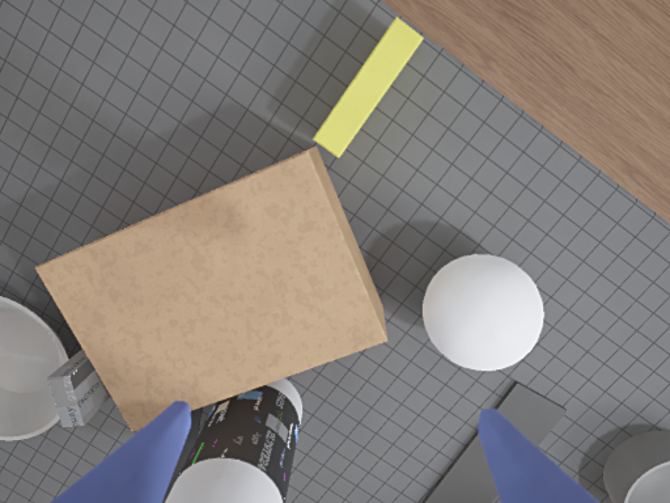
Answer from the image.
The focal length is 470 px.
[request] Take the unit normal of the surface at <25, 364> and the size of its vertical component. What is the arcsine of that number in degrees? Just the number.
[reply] 90
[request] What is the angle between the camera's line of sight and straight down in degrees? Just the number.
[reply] 15
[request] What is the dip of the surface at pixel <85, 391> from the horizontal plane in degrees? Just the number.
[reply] 90
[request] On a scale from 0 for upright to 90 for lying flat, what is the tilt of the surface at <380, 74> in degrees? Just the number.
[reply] 90
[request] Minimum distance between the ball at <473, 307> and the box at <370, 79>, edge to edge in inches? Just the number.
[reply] 3
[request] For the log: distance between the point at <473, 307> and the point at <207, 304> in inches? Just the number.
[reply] 5
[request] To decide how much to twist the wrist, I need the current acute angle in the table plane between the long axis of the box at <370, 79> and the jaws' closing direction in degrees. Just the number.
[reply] 55
